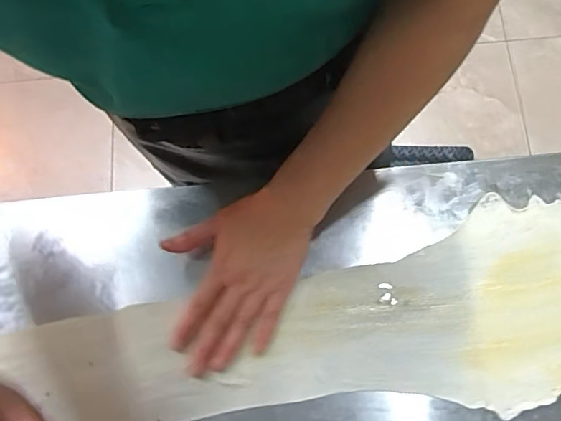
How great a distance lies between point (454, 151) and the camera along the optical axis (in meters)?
1.359

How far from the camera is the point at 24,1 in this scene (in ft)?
0.747

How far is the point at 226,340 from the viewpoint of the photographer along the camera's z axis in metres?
0.438

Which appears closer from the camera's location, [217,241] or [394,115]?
[394,115]

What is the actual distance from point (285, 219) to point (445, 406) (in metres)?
0.220

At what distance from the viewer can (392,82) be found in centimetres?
34.4

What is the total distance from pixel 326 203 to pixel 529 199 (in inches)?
8.40

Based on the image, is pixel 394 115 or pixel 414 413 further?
pixel 414 413

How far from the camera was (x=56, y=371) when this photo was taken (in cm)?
45.9

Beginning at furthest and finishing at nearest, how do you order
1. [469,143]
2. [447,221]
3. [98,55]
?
1. [469,143]
2. [447,221]
3. [98,55]

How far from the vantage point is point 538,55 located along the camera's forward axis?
1484 mm

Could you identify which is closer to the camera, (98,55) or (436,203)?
(98,55)

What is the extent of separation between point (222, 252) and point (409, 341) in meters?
0.190

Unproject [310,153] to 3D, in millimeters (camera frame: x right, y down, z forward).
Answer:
(27, -46, 393)

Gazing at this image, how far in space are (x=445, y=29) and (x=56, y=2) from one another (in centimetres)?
22.5

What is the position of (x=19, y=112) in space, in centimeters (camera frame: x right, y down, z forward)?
(-75.8, -28.9, 155.8)

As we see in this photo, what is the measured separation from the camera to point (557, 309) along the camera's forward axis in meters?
0.414

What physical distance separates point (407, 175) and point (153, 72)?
0.275 m

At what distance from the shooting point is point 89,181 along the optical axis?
1.466 m

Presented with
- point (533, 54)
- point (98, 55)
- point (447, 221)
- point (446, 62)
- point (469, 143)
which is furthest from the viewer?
point (533, 54)

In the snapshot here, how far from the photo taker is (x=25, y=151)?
152.2 centimetres

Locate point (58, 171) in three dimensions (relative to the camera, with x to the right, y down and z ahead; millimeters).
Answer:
(-625, -111, 1491)

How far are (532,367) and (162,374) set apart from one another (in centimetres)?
33.7
